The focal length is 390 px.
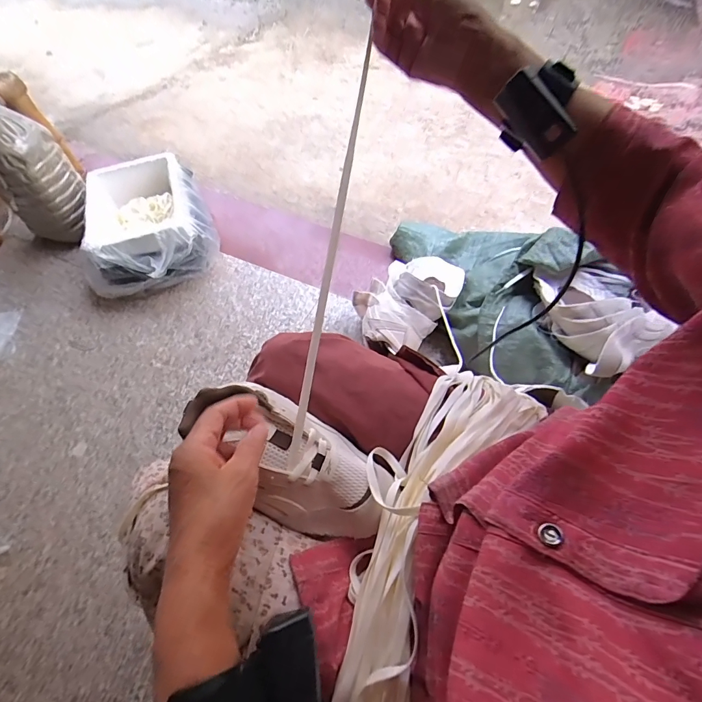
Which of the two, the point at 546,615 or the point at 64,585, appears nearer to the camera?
the point at 546,615

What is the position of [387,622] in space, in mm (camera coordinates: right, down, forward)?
(29, 214, 311)

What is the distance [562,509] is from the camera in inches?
8.82

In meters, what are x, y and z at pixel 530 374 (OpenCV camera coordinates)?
(0.355, 0.046, 0.781)

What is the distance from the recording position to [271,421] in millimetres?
391

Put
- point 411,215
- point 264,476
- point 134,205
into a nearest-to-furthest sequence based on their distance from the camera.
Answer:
1. point 264,476
2. point 134,205
3. point 411,215

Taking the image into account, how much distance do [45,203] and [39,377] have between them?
503 mm

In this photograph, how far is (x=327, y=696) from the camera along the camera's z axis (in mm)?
310

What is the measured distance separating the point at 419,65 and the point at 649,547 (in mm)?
426

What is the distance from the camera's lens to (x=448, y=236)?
108.3cm

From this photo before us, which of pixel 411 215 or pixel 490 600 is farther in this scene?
pixel 411 215

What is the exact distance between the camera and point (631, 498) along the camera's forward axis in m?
0.217

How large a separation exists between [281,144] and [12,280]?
1039mm

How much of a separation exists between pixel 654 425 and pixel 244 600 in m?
0.330

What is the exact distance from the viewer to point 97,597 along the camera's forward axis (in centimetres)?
72.0

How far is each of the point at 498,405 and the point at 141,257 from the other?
0.954 metres

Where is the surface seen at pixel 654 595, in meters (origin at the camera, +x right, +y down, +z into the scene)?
(0.137, 0.110, 0.177)

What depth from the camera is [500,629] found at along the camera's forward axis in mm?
206

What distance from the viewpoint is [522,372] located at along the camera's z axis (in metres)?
0.784

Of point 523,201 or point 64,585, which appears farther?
point 523,201

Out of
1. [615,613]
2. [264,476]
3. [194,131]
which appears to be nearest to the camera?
[615,613]

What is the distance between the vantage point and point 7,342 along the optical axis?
99.9 cm

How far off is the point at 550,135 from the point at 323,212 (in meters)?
1.037
